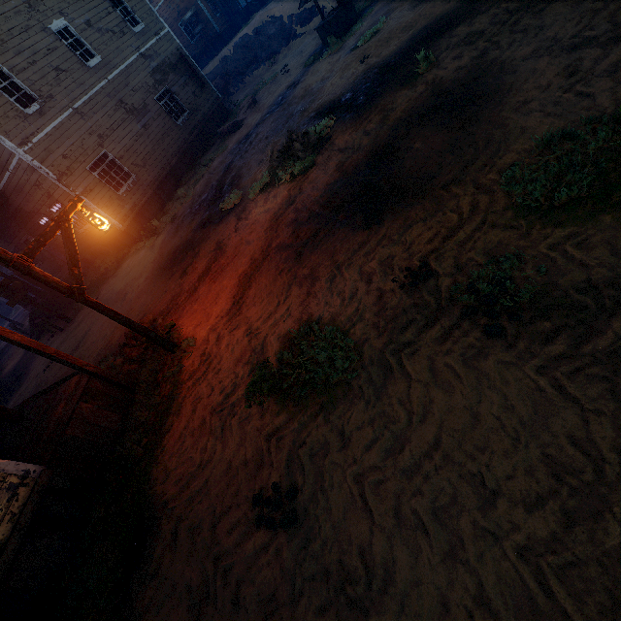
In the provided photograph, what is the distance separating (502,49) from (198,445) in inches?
348

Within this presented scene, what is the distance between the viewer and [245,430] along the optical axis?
438 cm

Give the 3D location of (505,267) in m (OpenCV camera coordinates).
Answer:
(2.12, -0.47, 3.39)

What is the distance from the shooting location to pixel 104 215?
13.6m

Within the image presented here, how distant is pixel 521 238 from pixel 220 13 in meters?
37.0

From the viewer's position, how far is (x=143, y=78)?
15.9 metres

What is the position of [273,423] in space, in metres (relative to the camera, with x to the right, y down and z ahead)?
(-0.49, 1.49, 4.11)

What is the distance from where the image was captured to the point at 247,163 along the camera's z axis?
11742mm

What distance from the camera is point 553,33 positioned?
5.14 metres

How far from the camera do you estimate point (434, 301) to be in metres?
3.72

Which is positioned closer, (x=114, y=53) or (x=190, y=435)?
(x=190, y=435)

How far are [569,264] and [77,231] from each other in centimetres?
1885

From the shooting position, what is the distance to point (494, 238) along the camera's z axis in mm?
3713

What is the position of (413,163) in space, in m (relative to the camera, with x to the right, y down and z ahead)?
(1.84, -2.62, 5.53)

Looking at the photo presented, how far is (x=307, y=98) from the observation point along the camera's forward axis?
11.7m

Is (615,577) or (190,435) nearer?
(615,577)

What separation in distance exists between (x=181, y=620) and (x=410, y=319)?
13.8 ft

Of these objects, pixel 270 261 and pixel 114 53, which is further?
pixel 114 53

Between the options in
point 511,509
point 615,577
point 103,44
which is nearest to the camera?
point 615,577

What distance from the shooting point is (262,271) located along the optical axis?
21.5 ft

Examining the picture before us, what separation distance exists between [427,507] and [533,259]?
270cm

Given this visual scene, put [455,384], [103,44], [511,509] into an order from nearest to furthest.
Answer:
[511,509] < [455,384] < [103,44]

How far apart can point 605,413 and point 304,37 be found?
84.5 feet
